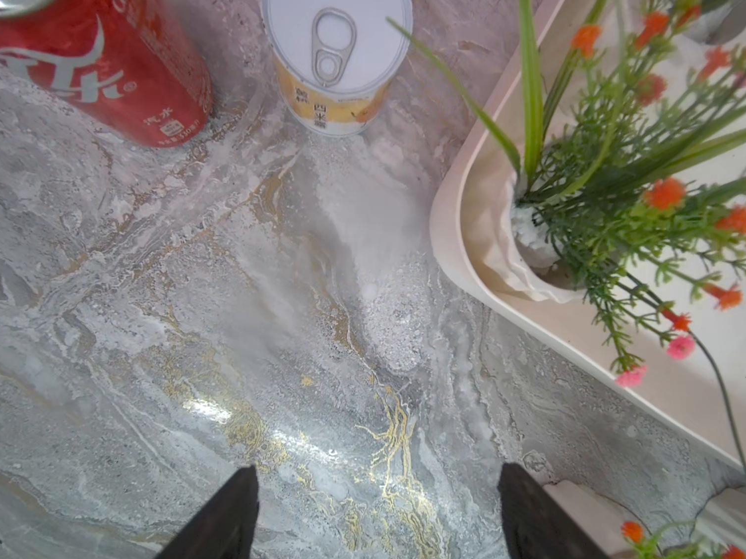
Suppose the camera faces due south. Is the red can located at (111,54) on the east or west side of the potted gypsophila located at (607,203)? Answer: east
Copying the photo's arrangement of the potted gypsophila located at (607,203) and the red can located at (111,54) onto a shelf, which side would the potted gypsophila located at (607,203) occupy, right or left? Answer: right
